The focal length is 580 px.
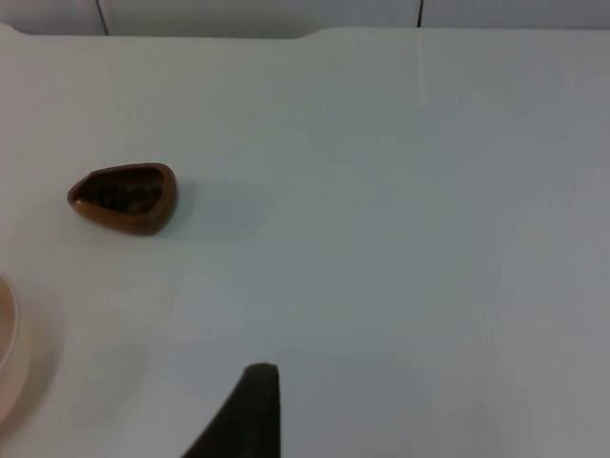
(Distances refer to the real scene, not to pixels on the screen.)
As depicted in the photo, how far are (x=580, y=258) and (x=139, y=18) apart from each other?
58.6 centimetres

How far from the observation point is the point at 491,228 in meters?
0.510

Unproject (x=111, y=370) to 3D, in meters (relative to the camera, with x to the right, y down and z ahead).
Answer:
(-0.141, 0.092, 0.431)

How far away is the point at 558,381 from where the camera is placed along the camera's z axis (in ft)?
1.362

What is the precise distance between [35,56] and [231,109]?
0.266m

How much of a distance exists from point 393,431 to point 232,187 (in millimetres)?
272

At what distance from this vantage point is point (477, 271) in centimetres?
48.0

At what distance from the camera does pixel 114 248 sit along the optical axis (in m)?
0.507

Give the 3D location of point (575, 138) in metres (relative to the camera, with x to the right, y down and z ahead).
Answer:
(0.269, -0.106, 0.582)

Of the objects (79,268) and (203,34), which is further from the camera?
(203,34)

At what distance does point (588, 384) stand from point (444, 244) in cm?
15.3

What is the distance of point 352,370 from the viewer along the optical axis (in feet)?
1.395

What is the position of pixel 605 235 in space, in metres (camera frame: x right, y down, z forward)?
(0.258, -0.009, 0.502)

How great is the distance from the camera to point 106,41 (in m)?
0.722

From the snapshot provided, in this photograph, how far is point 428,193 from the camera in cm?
54.0

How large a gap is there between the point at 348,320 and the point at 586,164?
0.291 meters

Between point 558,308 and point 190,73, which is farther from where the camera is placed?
point 190,73

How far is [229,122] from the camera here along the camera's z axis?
0.614 metres

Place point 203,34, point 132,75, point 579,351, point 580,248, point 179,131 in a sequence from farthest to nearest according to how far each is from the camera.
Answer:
point 203,34
point 132,75
point 179,131
point 580,248
point 579,351

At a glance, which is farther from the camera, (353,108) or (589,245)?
(353,108)

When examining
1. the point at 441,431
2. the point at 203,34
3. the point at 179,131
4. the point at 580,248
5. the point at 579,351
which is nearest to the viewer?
the point at 441,431

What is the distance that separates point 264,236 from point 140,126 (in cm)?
20.7

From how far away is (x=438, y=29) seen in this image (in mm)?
717
